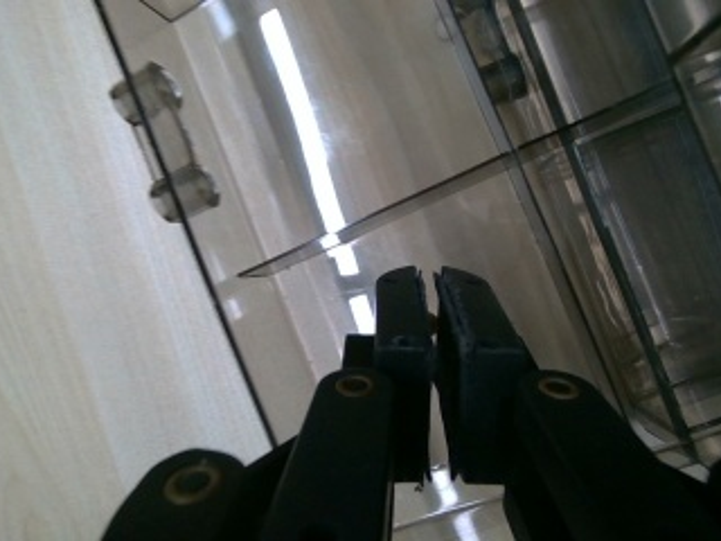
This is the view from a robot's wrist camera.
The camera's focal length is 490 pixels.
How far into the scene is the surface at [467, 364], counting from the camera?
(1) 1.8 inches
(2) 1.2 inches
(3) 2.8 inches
(3) 2.8 inches
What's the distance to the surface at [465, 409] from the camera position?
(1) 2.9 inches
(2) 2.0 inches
(1) 2.9 inches
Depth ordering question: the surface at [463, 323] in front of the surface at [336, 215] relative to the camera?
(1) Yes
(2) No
(1) Yes
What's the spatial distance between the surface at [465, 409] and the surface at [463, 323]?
0.5 inches
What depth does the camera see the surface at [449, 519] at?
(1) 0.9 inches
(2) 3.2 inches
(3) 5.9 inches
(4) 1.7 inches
(3) 5.9 inches
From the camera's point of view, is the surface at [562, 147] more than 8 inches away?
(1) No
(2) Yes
(1) No
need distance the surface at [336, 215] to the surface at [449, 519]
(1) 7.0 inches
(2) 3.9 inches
(2) 3.9 inches
